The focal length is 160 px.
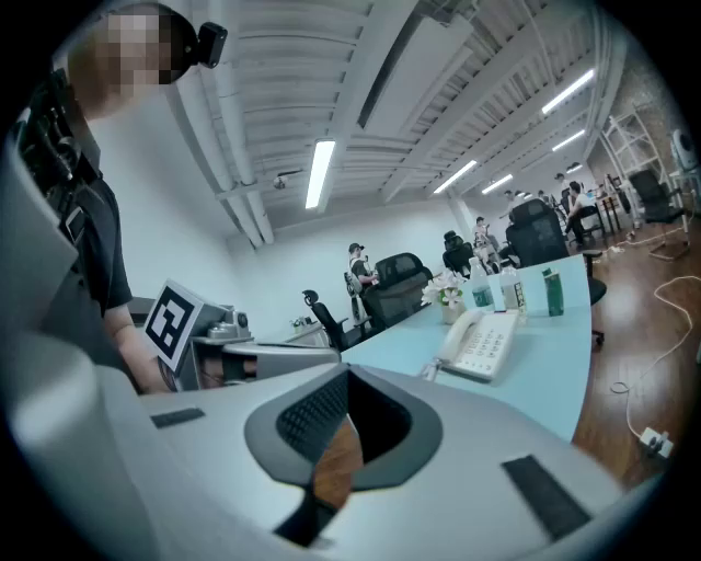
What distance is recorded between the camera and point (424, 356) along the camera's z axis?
1.558 feet

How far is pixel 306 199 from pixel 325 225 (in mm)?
1104

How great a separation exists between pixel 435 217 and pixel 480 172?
2.259 meters

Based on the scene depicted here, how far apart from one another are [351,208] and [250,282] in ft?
8.419

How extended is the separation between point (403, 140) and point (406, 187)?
1684mm

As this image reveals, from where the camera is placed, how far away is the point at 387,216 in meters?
3.648

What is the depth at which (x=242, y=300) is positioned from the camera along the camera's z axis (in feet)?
9.016

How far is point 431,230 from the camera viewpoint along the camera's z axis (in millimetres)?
3860

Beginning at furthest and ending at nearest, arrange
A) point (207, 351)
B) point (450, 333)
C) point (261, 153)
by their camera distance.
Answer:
1. point (261, 153)
2. point (450, 333)
3. point (207, 351)

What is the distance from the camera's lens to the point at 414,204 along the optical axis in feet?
12.814

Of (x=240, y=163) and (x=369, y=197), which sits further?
(x=369, y=197)

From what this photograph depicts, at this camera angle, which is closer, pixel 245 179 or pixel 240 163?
pixel 240 163

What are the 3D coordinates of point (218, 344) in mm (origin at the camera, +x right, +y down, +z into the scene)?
(-108, 53, 109)

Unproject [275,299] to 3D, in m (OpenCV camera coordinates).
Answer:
(-1.389, 0.372, 2.889)

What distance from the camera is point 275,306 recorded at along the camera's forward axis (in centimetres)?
286.8

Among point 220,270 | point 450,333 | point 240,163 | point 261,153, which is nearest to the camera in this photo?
point 450,333

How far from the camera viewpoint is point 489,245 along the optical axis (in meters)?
3.410

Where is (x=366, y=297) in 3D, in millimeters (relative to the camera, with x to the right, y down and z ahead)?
(90, 104, 950)

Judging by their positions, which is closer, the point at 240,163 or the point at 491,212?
the point at 240,163

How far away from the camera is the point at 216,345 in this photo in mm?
108

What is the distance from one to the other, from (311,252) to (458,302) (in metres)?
2.918

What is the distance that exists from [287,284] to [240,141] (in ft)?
7.759

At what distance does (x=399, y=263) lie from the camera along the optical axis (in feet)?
3.376
